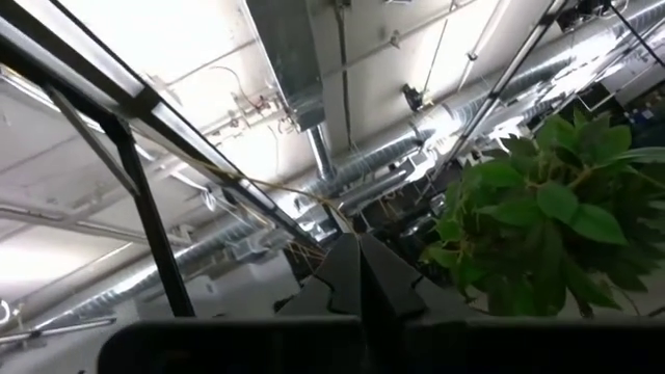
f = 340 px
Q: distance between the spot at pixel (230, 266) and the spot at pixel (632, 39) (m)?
About 6.80 m.

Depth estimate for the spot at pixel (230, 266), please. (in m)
About 5.39 m.

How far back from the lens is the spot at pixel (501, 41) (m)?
About 4.01 m.

